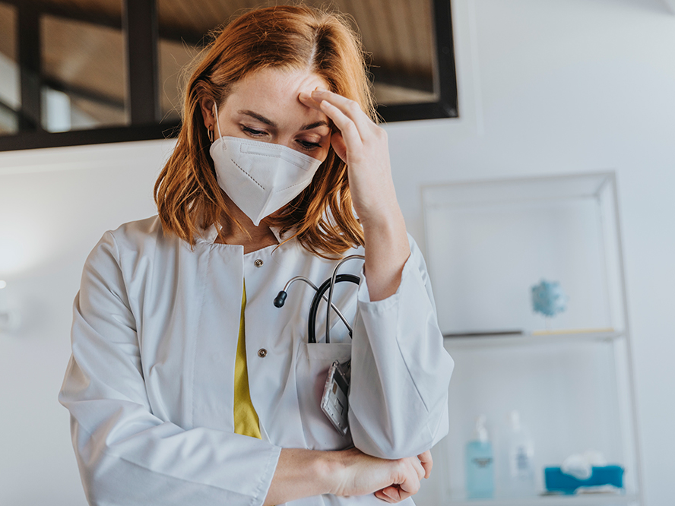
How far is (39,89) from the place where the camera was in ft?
9.27

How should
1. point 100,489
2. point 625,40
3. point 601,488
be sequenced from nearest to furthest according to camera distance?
point 100,489, point 601,488, point 625,40

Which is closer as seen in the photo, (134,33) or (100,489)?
(100,489)

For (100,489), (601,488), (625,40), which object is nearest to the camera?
(100,489)

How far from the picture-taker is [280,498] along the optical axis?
104 cm

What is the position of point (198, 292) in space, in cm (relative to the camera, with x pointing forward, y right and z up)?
(118, -25, -7)

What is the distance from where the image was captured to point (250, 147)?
3.81 ft

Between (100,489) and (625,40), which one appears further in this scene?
(625,40)

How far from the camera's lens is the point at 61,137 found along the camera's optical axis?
106 inches

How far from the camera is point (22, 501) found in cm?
244

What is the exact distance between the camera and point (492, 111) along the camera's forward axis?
97.4 inches

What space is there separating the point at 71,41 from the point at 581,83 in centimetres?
211

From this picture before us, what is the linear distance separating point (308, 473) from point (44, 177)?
2038 mm

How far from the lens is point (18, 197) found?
2.62m

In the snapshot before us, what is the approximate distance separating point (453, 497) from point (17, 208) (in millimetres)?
1950

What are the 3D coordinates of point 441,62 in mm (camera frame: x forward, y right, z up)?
(2555, 397, 730)

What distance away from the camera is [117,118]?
8.94 feet

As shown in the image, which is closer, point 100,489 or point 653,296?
point 100,489

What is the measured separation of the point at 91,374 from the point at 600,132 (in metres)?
2.02

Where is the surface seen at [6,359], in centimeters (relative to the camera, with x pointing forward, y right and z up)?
(252, -126, -41)

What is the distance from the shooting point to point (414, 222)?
245cm

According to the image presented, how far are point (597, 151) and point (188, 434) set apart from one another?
1.93 m

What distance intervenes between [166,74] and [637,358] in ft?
6.99
